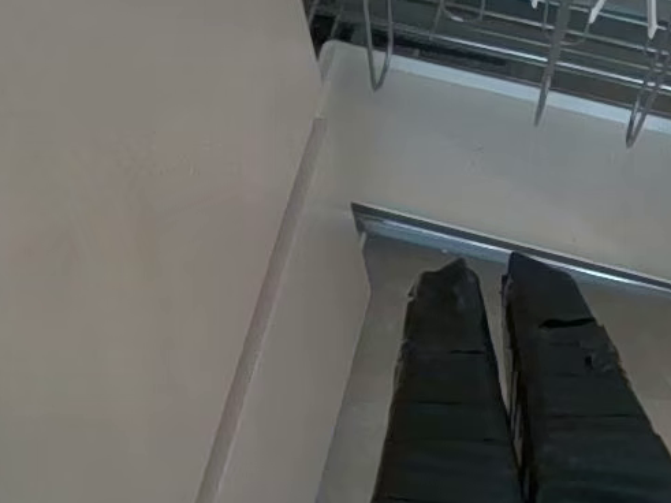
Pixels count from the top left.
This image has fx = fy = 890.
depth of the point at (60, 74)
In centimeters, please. 28.3 cm from the camera.
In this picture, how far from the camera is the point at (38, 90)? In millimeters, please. About 275 mm from the camera.
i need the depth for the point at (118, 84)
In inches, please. Approximately 12.5 in.
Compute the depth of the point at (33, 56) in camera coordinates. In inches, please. That's 10.6 in.
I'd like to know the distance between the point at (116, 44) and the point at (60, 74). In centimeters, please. It comes to 3.4 cm.
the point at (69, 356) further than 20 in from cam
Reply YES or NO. NO
